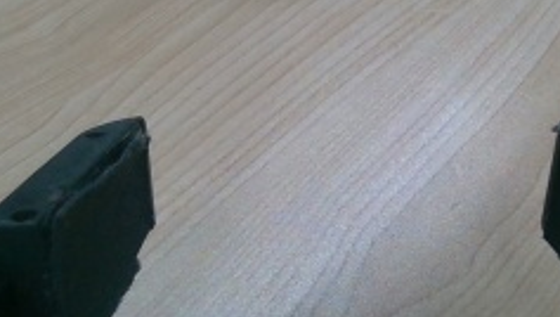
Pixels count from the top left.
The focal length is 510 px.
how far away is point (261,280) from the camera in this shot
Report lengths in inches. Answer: Around 5.3 in
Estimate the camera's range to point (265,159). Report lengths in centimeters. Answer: Around 15.8 cm
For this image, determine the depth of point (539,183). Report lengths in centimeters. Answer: Around 13.7 cm
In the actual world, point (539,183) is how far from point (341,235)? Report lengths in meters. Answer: Around 0.056 m
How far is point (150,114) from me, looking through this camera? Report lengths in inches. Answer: Around 7.0 in
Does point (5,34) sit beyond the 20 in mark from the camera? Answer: No
